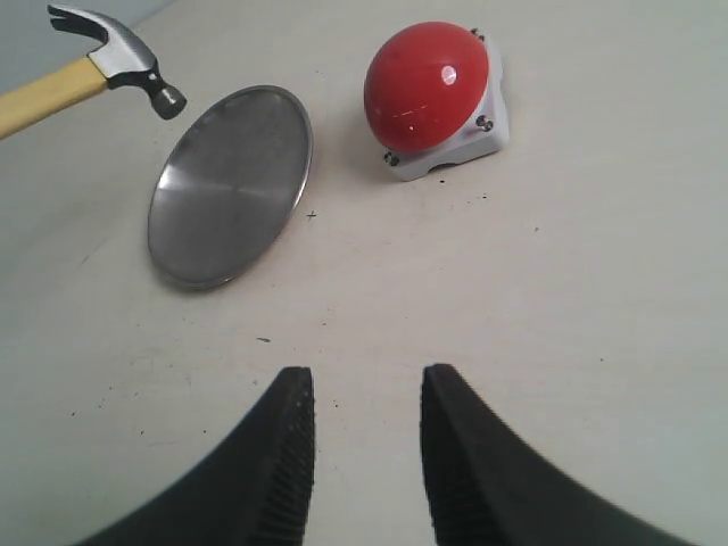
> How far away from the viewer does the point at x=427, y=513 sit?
12.7in
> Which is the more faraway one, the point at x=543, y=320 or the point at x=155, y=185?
the point at x=155, y=185
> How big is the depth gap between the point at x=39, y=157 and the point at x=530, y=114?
17.3in
